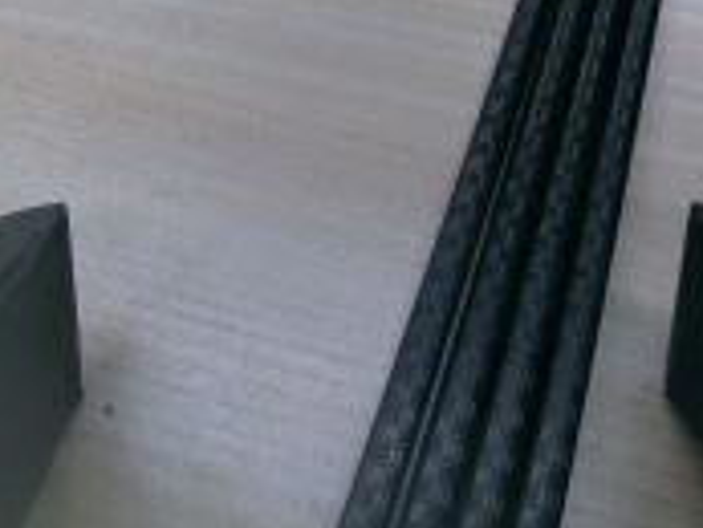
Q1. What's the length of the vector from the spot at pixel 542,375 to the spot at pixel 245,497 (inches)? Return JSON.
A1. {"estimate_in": 1.5}

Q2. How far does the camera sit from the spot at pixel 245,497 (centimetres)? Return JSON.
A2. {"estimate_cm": 10.0}

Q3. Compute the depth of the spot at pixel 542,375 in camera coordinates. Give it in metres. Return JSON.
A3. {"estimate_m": 0.106}

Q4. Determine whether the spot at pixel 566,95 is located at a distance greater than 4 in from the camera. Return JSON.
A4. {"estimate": true}

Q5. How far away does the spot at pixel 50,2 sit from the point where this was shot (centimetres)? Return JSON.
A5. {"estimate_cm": 13.0}

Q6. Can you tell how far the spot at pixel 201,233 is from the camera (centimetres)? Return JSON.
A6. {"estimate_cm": 11.4}

